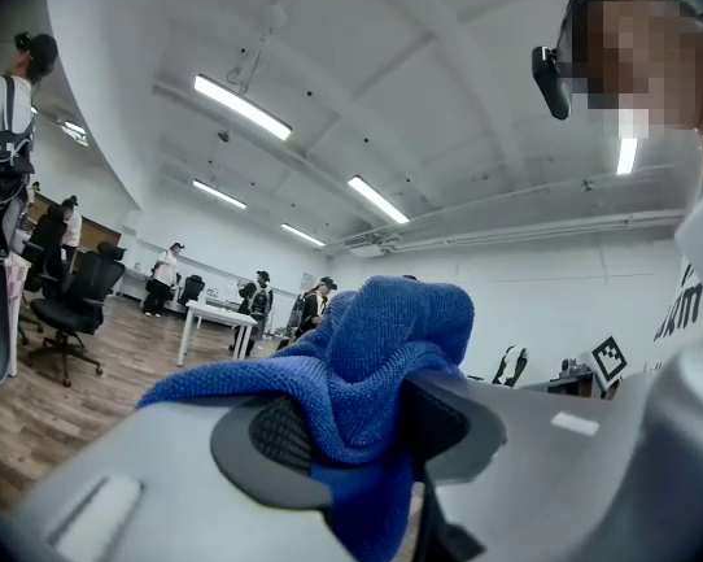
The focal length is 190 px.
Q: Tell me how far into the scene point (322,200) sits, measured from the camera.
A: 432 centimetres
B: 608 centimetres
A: A
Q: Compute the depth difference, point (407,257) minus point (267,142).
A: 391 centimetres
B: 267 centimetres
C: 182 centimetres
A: C
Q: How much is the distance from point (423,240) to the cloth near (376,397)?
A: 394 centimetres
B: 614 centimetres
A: A
